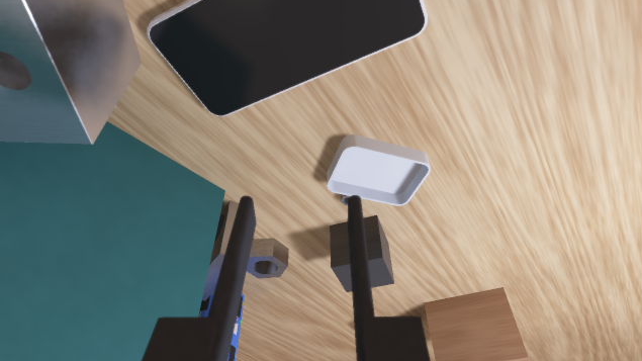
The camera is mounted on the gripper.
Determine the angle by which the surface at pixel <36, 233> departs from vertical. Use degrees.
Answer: 0
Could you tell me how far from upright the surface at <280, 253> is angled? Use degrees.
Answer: 1
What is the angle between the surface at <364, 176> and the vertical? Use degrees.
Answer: 90
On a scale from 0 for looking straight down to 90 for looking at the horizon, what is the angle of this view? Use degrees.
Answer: 46
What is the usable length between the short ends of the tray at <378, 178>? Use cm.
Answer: 6.8
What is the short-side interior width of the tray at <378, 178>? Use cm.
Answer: 4.8
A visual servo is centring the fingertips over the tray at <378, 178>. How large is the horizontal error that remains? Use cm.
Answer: 11.8
